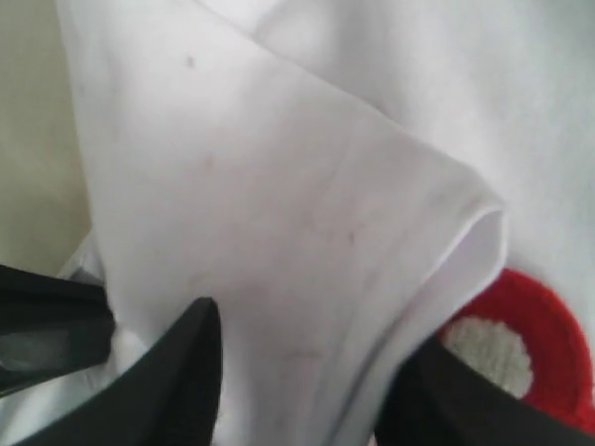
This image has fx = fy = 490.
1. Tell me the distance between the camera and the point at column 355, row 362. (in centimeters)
Approx. 11.2 centimetres
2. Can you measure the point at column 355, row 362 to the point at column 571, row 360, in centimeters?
Approx. 4.5 centimetres
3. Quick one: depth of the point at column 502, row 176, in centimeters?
Approx. 11.5 centimetres
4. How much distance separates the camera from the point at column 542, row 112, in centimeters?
Approx. 11.1 centimetres
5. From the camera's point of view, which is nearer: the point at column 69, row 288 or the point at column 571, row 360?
The point at column 571, row 360
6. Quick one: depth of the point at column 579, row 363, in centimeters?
Approx. 10.5 centimetres
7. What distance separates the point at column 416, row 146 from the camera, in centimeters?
Approx. 12.3 centimetres
